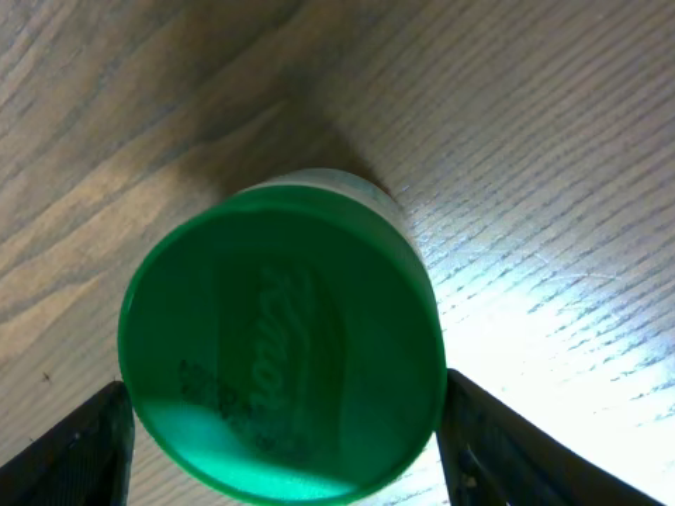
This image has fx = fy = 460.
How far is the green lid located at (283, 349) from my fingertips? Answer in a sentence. The green lid located at (283, 349) is located 2.0 cm from the end effector's fingertips.
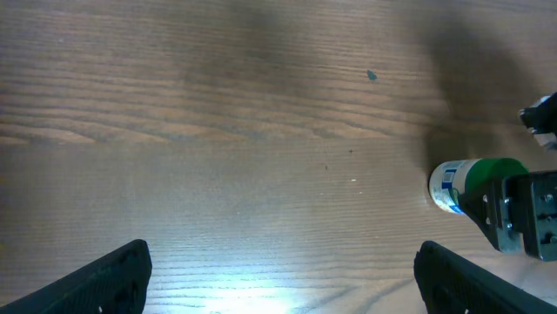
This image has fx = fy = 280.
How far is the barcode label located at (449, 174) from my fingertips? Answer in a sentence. The barcode label located at (449, 174) is located 31.5 cm from the end effector's fingertips.
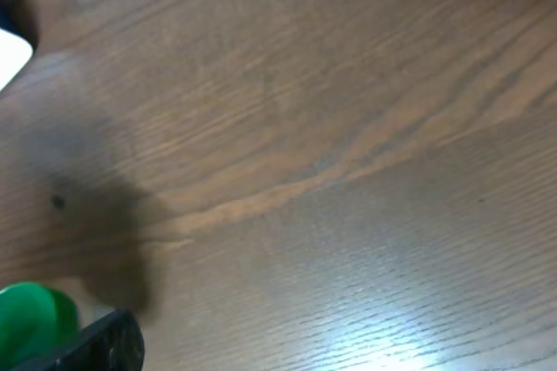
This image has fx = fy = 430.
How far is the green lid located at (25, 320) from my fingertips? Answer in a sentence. The green lid located at (25, 320) is located 27.9 cm from the end effector's fingertips.
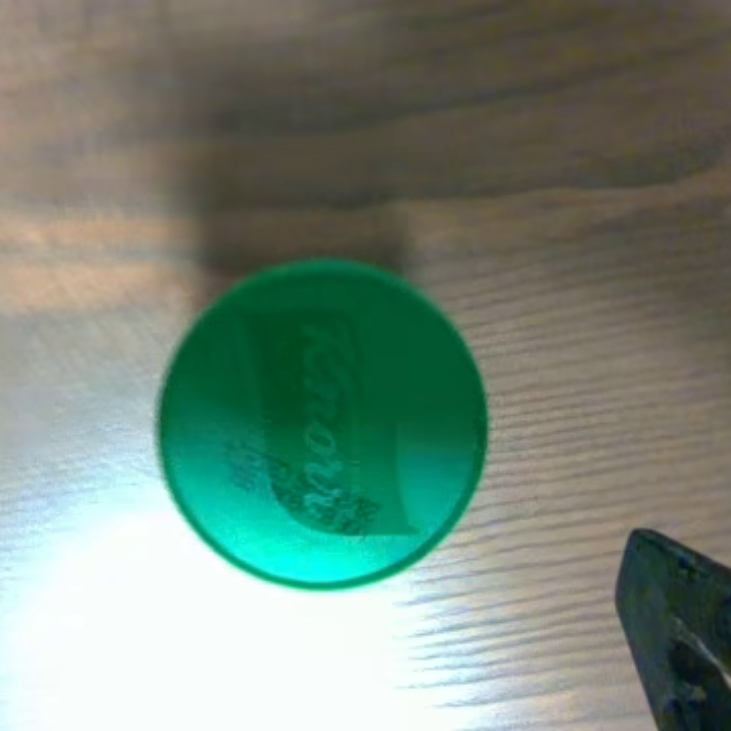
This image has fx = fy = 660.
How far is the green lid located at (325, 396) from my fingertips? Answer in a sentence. The green lid located at (325, 396) is located 4.3 cm from the end effector's fingertips.
